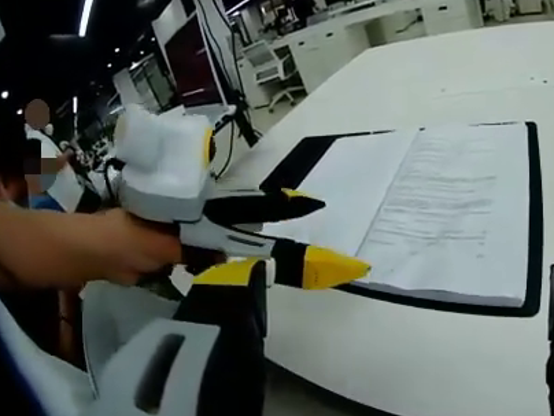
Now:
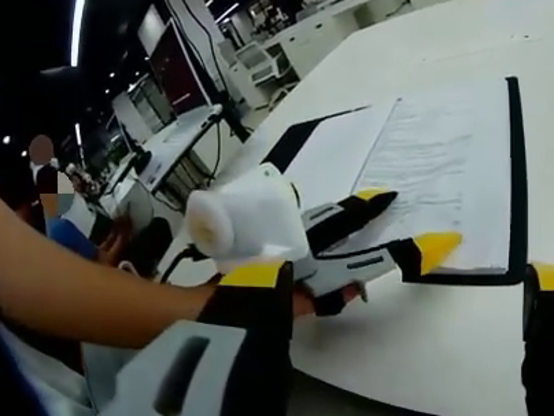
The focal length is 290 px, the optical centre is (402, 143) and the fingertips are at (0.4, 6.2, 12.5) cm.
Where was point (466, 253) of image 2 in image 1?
[487, 284]
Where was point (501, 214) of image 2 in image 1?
[519, 252]
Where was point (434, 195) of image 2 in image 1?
[459, 231]
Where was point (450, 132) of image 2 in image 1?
[474, 170]
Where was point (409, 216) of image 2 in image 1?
[433, 247]
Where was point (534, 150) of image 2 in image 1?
[550, 195]
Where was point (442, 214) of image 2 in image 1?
[466, 248]
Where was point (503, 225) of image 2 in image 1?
[522, 263]
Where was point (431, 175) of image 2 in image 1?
[456, 210]
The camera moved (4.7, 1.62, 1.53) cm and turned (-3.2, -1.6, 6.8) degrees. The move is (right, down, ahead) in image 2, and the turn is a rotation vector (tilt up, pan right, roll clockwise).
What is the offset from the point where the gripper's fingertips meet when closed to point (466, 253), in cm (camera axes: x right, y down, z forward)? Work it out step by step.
Same point in image 1: (487, 284)
Lens distortion: too large to triangulate
Estimated depth: about 22.2 cm
Right of the camera: about 5.3 cm
Down from the camera: about 9.0 cm
Offset = (right, down, depth) - fingertips = (5.3, 9.0, 22.2) - (0.4, 6.2, 12.5) = (4.9, 2.8, 9.7) cm
If I closed now, would that point be between the fingertips? no
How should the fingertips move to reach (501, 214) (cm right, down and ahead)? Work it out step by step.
Same point in image 1: (519, 252)
Lens distortion: too large to triangulate
Estimated depth: about 23.8 cm
Right of the camera: about 8.6 cm
Down from the camera: about 6.3 cm
Offset = (right, down, depth) - fingertips = (8.6, 6.3, 23.8) - (0.4, 6.2, 12.5) = (8.2, 0.1, 11.3) cm
If I closed now, would that point be between the fingertips? no
